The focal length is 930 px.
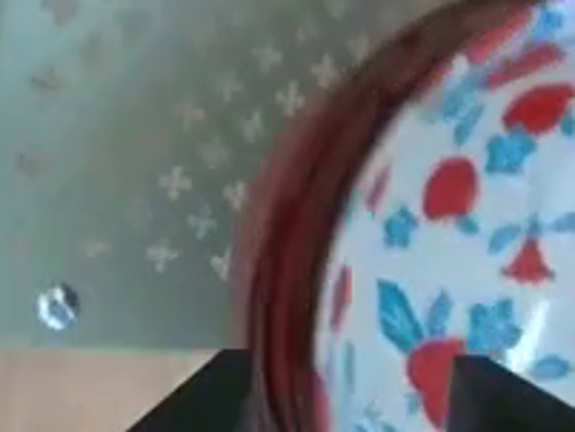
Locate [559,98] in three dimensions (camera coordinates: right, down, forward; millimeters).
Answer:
(54, -23, 186)

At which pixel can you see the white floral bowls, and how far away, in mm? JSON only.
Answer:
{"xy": [573, 310], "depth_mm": 212}

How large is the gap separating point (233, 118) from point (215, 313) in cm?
4.6

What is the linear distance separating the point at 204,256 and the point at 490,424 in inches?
5.23

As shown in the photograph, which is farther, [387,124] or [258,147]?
[258,147]

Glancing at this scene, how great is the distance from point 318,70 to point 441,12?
6.3cm

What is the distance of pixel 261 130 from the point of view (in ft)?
0.717

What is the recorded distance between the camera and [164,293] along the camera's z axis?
21.1 centimetres

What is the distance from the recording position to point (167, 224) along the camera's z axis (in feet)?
0.684

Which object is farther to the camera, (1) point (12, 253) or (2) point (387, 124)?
(1) point (12, 253)

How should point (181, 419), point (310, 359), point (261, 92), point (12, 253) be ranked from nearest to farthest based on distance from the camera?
1. point (181, 419)
2. point (310, 359)
3. point (12, 253)
4. point (261, 92)

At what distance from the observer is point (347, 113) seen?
0.156 meters

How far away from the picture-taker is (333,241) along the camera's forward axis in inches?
5.79

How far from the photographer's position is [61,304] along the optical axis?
19.8 centimetres

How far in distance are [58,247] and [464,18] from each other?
0.096 metres

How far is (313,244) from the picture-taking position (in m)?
0.149

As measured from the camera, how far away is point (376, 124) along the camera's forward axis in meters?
0.150

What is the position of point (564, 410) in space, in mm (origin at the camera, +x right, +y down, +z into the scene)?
(26, 19, 89)
